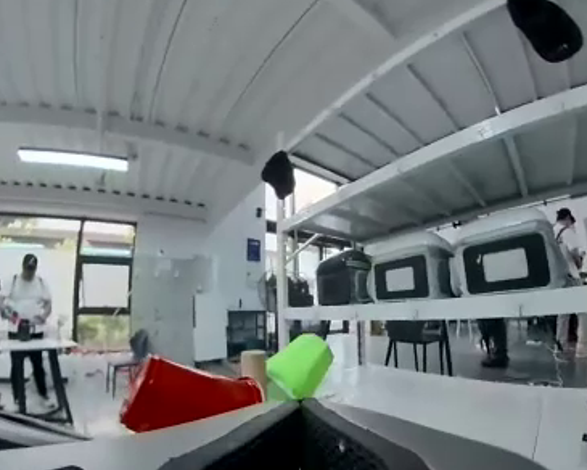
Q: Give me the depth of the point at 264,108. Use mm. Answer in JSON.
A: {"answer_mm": 2307}
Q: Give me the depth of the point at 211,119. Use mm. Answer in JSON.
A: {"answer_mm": 2398}
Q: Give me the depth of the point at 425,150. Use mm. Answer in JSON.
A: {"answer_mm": 628}
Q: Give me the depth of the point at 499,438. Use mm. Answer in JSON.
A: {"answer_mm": 368}
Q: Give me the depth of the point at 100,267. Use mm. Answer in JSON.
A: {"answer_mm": 3383}
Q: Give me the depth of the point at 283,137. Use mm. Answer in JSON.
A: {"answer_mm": 1368}
